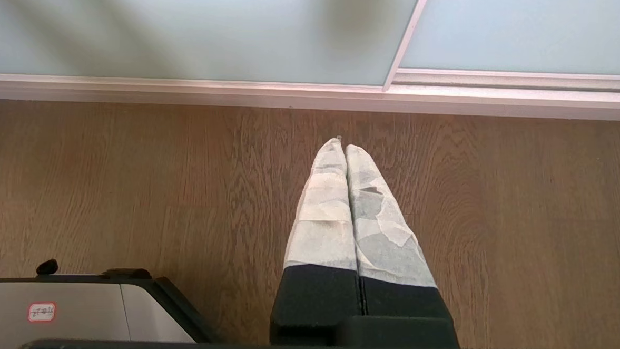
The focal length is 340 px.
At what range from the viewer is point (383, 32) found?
51.2 centimetres

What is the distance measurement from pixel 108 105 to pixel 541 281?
100.1 centimetres

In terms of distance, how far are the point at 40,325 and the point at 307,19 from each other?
1.747 ft

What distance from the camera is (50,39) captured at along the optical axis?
0.56m

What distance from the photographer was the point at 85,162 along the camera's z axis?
0.74 meters

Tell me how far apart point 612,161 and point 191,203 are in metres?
0.92

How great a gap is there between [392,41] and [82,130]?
0.68 m

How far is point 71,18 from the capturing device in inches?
20.10

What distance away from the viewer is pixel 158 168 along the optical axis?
73.6 cm

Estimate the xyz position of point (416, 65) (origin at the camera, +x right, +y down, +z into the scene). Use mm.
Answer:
(187, -193, 596)

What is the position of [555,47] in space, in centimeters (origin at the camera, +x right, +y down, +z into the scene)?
(38.9, -20.1, 53.2)

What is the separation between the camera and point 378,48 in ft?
1.81

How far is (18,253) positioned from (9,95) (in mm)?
351

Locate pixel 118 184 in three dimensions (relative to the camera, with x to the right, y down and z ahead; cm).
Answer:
(-41.2, 2.1, 72.9)

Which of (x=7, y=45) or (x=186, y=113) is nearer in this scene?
(x=7, y=45)

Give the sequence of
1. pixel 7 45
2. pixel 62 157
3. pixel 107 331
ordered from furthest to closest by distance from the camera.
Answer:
pixel 62 157, pixel 7 45, pixel 107 331

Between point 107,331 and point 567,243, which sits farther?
point 567,243

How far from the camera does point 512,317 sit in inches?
26.23

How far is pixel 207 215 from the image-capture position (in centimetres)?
71.3

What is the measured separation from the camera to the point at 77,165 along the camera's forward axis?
0.74 meters

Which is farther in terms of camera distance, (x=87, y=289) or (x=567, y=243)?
(x=567, y=243)

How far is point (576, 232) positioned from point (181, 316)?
0.77 m

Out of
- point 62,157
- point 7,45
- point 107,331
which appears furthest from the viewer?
point 62,157
